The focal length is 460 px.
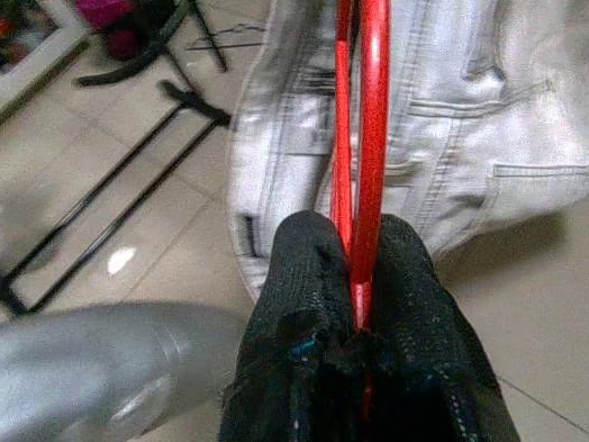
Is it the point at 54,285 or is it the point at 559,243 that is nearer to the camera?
the point at 559,243

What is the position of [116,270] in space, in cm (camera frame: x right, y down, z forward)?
(-40.5, 11.2, 105.5)

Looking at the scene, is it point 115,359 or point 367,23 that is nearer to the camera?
point 367,23

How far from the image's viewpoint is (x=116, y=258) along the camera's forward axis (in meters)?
1.072

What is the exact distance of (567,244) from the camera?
78.1 centimetres

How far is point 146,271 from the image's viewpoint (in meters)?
1.023

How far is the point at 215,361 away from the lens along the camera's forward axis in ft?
1.326

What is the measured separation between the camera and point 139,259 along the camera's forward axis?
1046mm

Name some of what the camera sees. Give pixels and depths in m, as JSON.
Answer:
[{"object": "red bar", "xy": [365, 151], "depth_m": 0.064}]

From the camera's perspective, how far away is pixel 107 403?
312 millimetres

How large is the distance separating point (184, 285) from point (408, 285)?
0.945 metres

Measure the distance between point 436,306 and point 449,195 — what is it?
0.242 metres

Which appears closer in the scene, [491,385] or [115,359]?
[491,385]

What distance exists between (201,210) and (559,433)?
788mm

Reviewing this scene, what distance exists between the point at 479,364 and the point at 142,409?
0.330 metres

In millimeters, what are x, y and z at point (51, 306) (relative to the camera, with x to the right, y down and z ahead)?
(-564, 197, 1083)

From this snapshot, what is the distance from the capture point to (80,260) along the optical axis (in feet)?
3.630

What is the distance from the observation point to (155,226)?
1074mm
